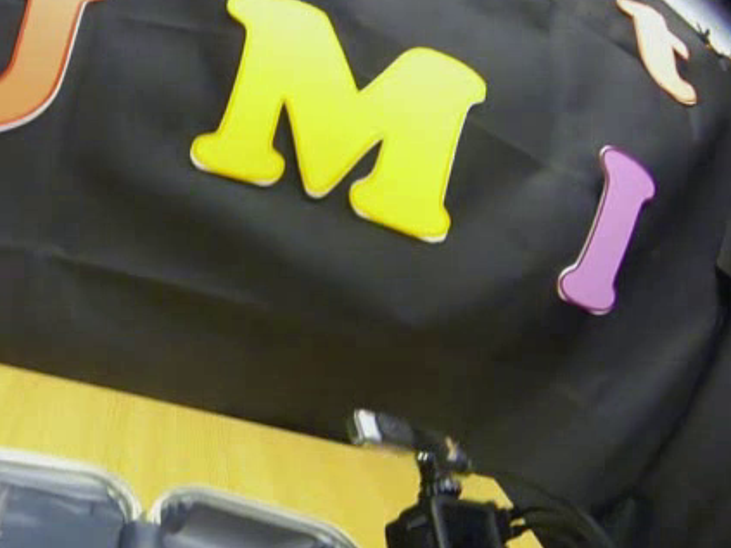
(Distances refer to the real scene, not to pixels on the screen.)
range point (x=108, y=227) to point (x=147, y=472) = 33 cm
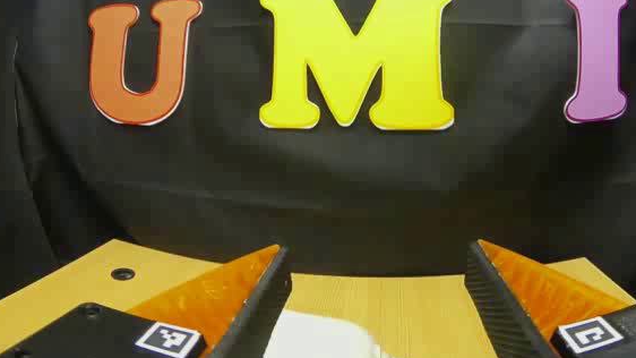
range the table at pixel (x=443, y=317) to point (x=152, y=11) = 88 cm
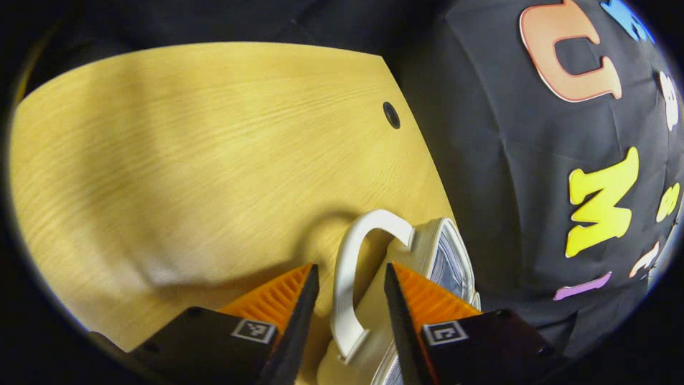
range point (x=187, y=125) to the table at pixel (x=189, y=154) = 2 cm
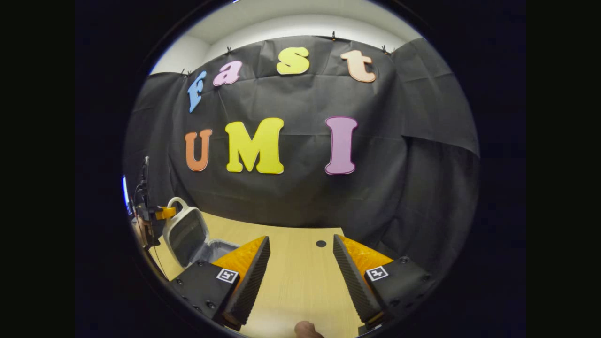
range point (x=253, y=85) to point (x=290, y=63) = 25 cm
